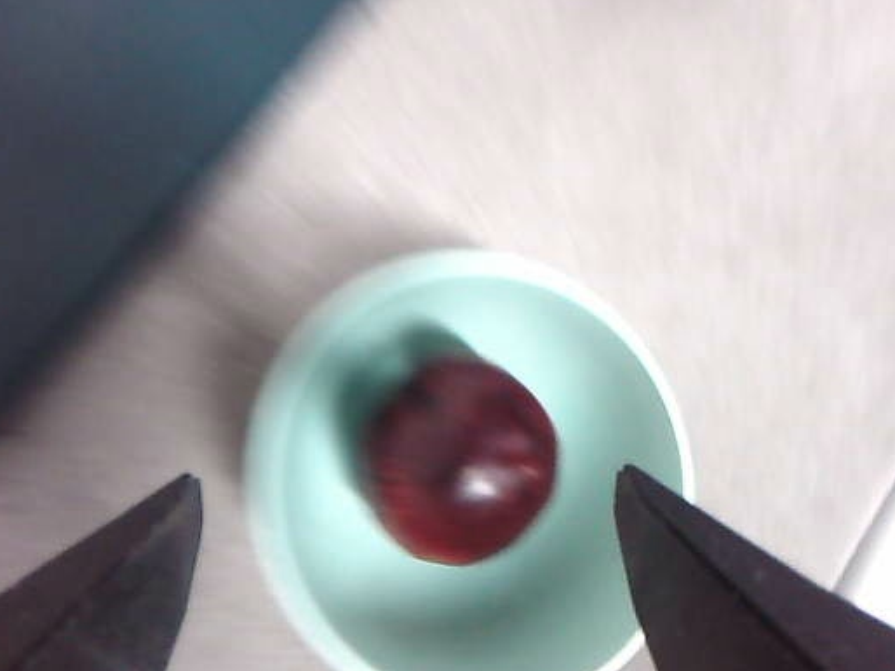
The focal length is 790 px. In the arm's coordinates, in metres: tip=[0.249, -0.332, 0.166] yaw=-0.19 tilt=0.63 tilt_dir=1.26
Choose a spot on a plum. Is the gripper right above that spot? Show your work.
Plum: at (462, 441)
Going straight down, the gripper lands at: (386, 504)
Gap right in the picture: about 0.019 m
Gap up in the picture: about 0.016 m
Picture right, in the arm's axes = (cos(yaw), sin(yaw)) = (cos(-0.19), sin(-0.19)) = (0.982, -0.189)
Picture up, in the arm's axes = (-sin(yaw), cos(yaw)) = (0.189, 0.982)
Move = gap right * picture right + gap up * picture up = 0.019 * (0.982, -0.189) + 0.016 * (0.189, 0.982) = (0.022, 0.012) m
Target = tip + move = (0.249, -0.332) + (0.022, 0.012) = (0.271, -0.320) m
Length of the move = sqrt(0.022^2 + 0.012^2) = 0.025 m
Lined up (within 0.02 m)? 0.025 >= 0.02, so no
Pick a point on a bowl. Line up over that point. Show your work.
Bowl: at (512, 633)
Going straight down, the gripper lands at: (386, 504)
Gap right in the picture: about 0.040 m
Gap up in the picture: about -0.037 m
Picture right, in the arm's axes = (cos(yaw), sin(yaw)) = (cos(-0.19), sin(-0.19)) = (0.982, -0.189)
Picture up, in the arm's axes = (-sin(yaw), cos(yaw)) = (0.189, 0.982)
Move = gap right * picture right + gap up * picture up = 0.040 * (0.982, -0.189) + (-0.037) * (0.189, 0.982) = (0.032, -0.044) m
Target = tip + move = (0.249, -0.332) + (0.032, -0.044) = (0.281, -0.376) m
Length of the move = sqrt(0.032^2 + (-0.044)^2) = 0.054 m
Already lined up (within 0.02 m)? 0.054 >= 0.02, so no
